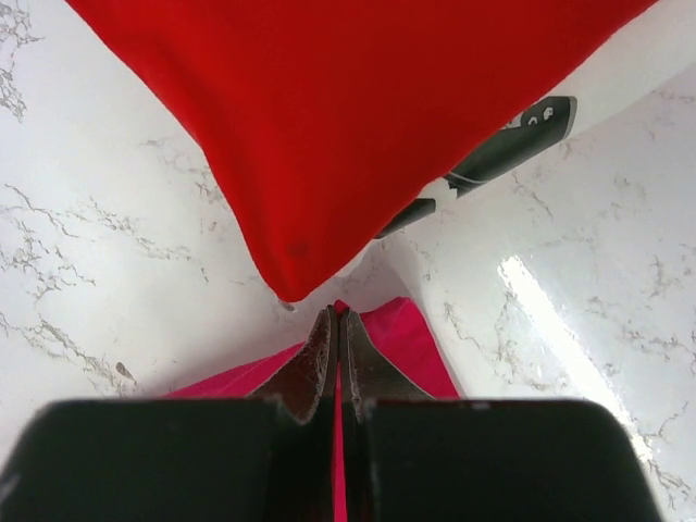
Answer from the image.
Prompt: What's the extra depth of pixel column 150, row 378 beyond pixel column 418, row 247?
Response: Pixel column 150, row 378 is 5.2 centimetres farther back.

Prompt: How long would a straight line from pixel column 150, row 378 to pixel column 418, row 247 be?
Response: Somewhere around 19.4 centimetres.

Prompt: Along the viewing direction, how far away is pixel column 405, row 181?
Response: Pixel column 405, row 181 sits about 12.5 centimetres away.

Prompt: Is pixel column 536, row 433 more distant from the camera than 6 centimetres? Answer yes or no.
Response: No

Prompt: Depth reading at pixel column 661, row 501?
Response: Maybe 20.8 centimetres.

